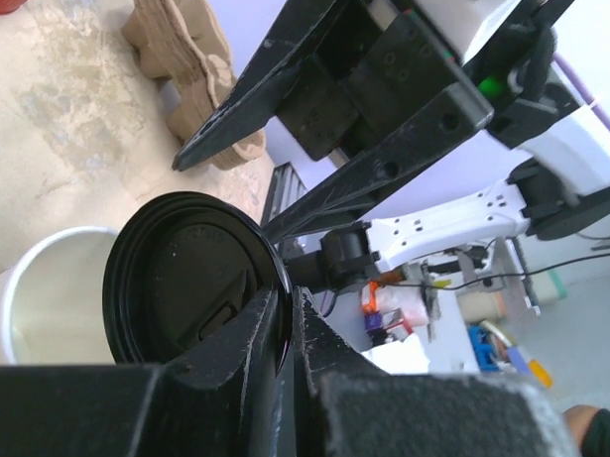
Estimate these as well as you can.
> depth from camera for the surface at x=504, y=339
That's 2678 mm.
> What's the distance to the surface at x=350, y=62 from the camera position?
The surface at x=350, y=62 sits about 199 mm away.
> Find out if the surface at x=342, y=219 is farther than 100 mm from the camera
yes
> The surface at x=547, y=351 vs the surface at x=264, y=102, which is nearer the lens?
It looks like the surface at x=264, y=102 is nearer.
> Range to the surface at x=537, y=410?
Around 31 mm.
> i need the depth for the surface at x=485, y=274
About 889 mm.
